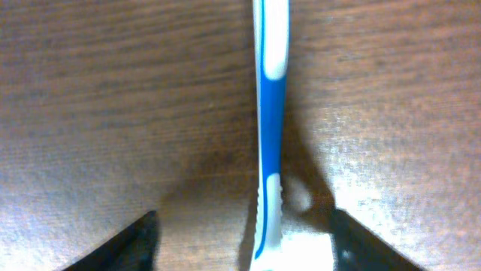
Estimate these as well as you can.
Are you pointing at the toothbrush seen at (x=273, y=74) closely enough that the miss is under 0.03 meters? (yes/no)
No

How far forward must the end effector still travel before its fingertips draw level with the toothbrush seen at (x=273, y=74) (metres)?
Around 0.005 meters

